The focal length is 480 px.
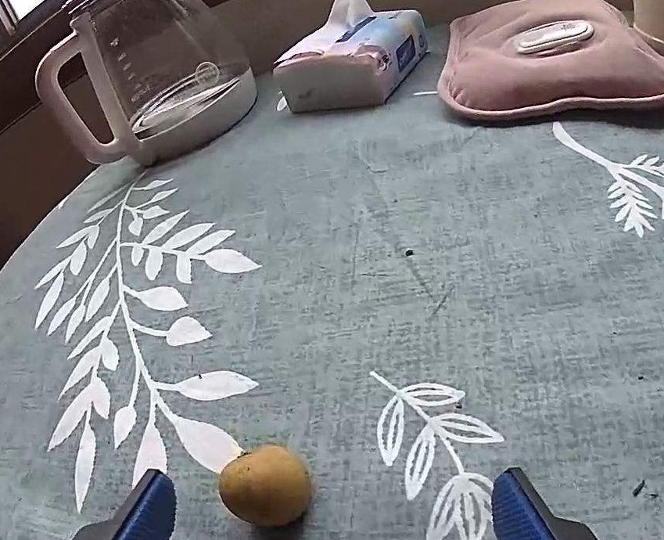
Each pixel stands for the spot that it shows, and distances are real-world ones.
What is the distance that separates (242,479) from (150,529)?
4.6 centimetres

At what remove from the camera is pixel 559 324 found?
163mm

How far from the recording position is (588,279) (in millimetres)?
172

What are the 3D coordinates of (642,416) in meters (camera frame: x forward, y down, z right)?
(0.124, 0.042, 0.099)

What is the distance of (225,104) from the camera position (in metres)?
0.438

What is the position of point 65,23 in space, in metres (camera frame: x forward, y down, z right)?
(0.570, -0.384, -0.386)

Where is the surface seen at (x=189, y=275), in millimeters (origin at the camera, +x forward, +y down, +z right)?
(268, 1, -81)

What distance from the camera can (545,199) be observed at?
217mm

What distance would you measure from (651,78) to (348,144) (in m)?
0.203

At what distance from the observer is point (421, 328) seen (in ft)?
0.605

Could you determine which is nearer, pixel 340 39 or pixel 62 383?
pixel 62 383

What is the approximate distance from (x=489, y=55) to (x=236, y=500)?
316mm

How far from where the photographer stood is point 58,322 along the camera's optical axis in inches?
11.25

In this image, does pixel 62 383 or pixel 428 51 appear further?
pixel 428 51

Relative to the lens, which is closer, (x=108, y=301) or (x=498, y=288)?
(x=498, y=288)

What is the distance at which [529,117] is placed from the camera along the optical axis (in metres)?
0.271

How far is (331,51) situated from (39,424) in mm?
330

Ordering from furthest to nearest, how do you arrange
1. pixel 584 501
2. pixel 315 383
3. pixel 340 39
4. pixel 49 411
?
1. pixel 340 39
2. pixel 49 411
3. pixel 315 383
4. pixel 584 501

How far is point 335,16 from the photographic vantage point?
423mm

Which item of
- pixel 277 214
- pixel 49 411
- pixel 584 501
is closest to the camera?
pixel 584 501

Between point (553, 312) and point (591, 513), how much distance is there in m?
0.079

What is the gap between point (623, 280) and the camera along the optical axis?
0.546 feet

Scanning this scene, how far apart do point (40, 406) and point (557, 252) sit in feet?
0.914
